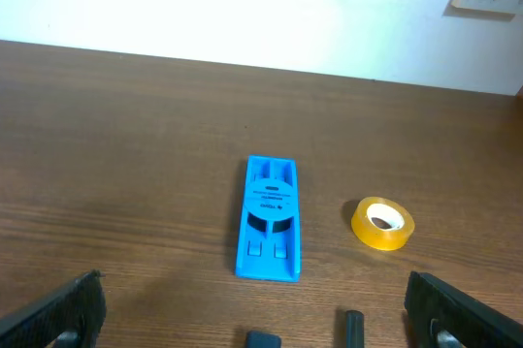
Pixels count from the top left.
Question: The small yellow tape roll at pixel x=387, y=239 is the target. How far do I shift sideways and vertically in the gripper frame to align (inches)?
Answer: 4.7 to the right, 4.2 down

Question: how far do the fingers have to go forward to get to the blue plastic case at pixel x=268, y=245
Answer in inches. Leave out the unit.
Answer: 6.0

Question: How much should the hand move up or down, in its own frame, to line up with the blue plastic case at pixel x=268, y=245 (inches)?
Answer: 4.0 down

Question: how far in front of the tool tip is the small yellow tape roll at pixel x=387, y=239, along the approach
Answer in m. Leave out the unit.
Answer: 0.167

